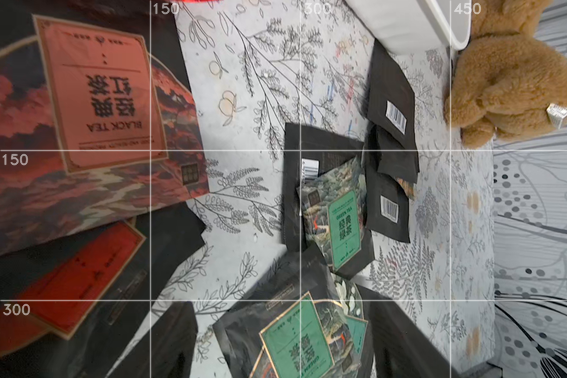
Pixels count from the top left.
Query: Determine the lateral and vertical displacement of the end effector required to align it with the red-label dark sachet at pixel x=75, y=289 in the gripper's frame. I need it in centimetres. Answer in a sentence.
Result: In the wrist camera view, aligning the jaws with the red-label dark sachet at pixel x=75, y=289 takes a move of 6.8 cm to the left and 0.4 cm up.
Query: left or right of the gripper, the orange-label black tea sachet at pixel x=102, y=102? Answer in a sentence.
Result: The lateral correction needed for the orange-label black tea sachet at pixel x=102, y=102 is to the left.
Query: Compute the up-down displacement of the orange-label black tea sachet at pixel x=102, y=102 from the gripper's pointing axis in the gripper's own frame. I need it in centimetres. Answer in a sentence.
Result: To bring the jaws onto the orange-label black tea sachet at pixel x=102, y=102 vertically in the wrist view, the gripper should travel 5.3 cm up.
